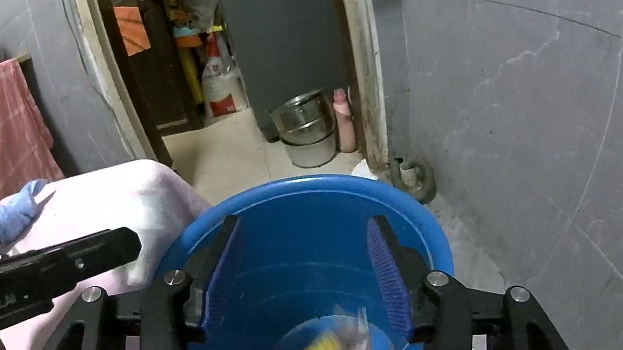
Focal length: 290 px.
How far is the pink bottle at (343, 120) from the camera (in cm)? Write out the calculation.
Real size ≈ 24.7 cm
Edge pixels: (338, 88), (349, 153)
Size in pixels = √((349 − 338)² + (153 − 88)²) = 66 px
Distance from the camera = focal length × real size ÷ size in pixels = 290 × 24.7 ÷ 66 = 108.5 cm
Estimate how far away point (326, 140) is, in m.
1.042
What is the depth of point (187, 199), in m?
0.327
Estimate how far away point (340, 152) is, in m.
1.117
